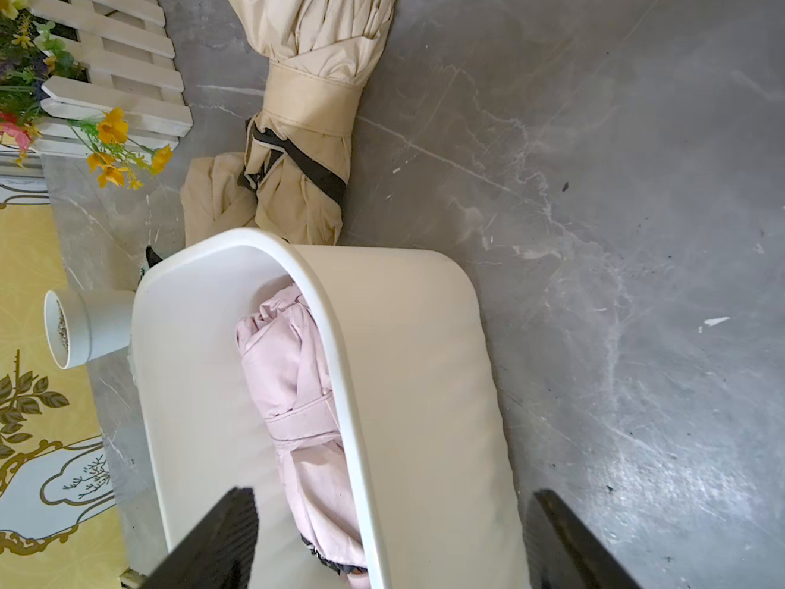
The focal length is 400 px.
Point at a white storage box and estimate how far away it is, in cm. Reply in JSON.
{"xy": [392, 301], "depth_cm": 16.5}
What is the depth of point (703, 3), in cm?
16.9
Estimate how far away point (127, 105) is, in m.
0.37
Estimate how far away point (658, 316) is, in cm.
19.1
